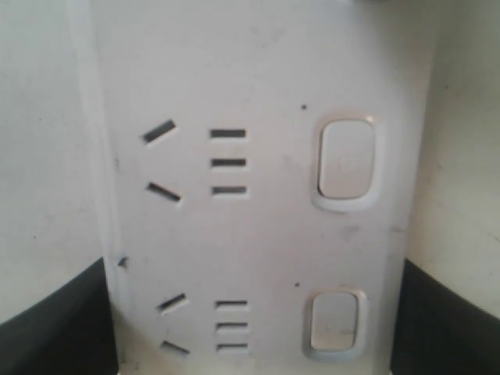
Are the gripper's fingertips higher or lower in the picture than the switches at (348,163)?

The gripper's fingertips are lower in the picture.

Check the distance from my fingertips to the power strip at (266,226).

I estimate 5.7cm.

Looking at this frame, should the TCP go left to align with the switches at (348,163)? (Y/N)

N.

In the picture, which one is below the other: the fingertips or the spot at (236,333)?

The spot at (236,333) appears below the fingertips in the picture.

